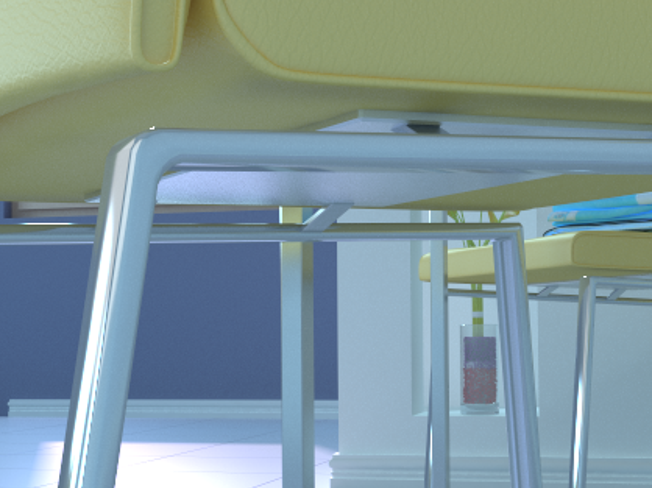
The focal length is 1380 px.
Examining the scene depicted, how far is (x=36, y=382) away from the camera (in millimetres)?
4903

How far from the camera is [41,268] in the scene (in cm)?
493

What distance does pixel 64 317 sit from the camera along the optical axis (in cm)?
489

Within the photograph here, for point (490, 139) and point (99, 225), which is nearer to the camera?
point (99, 225)

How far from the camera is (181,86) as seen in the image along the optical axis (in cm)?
43

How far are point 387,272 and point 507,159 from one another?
77.0 inches

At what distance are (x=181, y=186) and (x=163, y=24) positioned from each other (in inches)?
10.2

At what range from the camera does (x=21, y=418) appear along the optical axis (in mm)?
4799

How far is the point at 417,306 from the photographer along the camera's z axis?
2439 mm

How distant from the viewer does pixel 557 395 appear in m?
2.30

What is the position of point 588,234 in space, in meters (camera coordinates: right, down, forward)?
(0.30, -0.01, 1.57)

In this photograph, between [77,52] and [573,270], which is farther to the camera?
[573,270]

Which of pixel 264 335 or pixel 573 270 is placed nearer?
pixel 573 270

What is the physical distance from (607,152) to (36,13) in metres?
0.18

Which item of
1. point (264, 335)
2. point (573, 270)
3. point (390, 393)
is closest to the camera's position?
point (573, 270)

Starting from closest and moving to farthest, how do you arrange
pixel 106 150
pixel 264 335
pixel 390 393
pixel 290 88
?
1. pixel 290 88
2. pixel 106 150
3. pixel 390 393
4. pixel 264 335

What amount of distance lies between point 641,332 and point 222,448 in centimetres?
138

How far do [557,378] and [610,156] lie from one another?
1.90 metres

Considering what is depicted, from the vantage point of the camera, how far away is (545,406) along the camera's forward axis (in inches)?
90.8

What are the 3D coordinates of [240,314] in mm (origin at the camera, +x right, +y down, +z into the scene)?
(-292, 242, 4739)

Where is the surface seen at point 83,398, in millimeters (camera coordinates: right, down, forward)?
(-66, 42, 374)

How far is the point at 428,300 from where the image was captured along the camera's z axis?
273 cm

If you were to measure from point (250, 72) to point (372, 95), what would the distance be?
5cm
